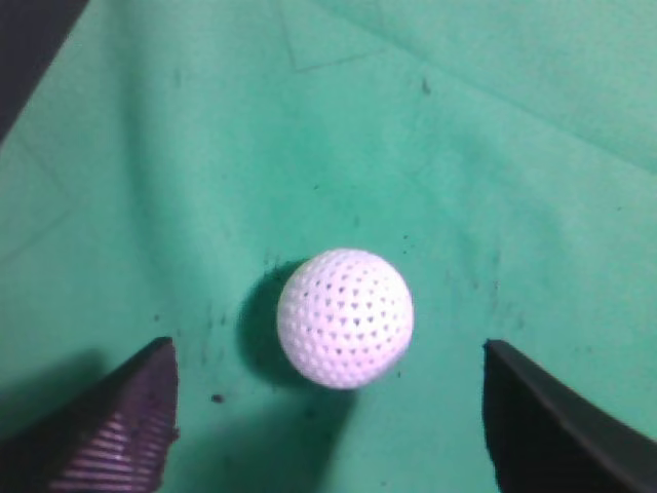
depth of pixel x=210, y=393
Maybe 6.8 in.
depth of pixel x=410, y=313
Maybe 5.9 in.
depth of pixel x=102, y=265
Maybe 6.6 in.
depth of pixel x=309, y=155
Maybe 6.7 in.
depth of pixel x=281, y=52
Maybe 6.6 in.
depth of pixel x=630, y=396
Maybe 7.6 in.
